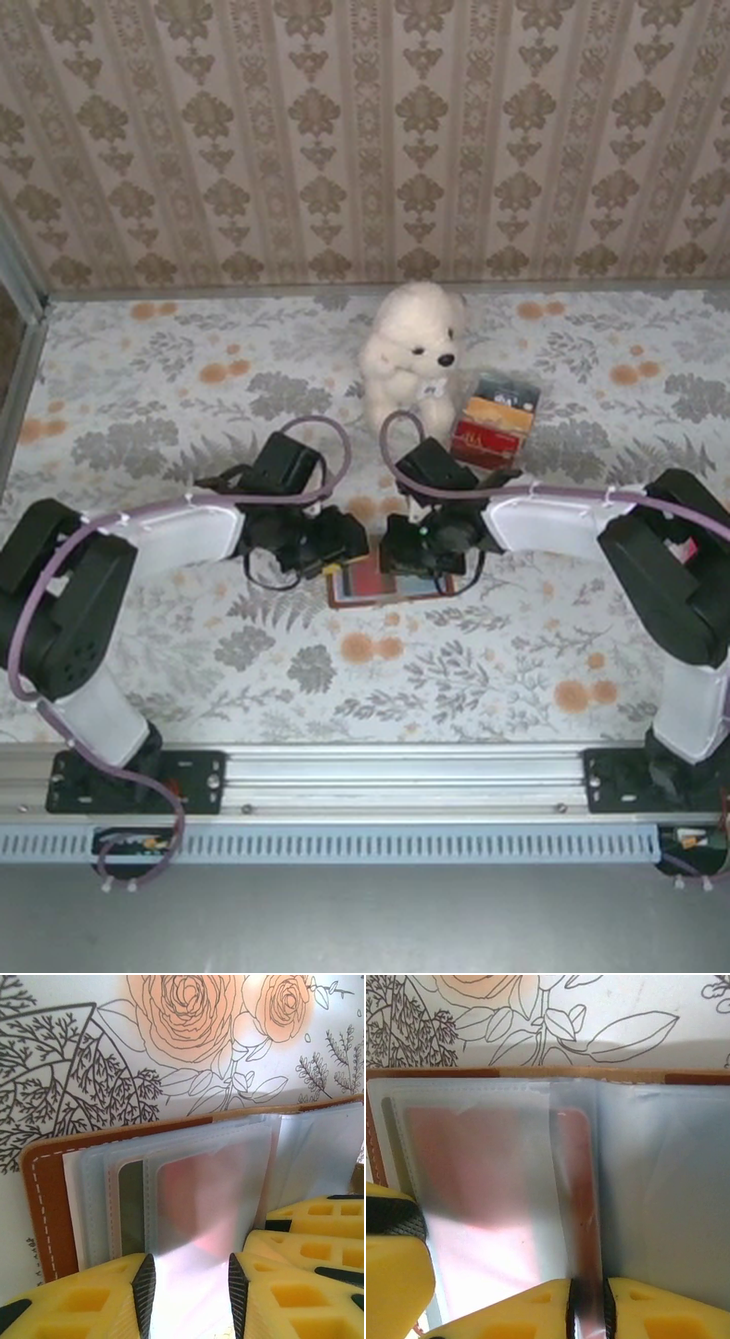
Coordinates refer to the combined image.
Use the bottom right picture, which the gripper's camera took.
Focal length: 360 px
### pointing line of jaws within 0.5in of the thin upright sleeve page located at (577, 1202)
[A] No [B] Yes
A

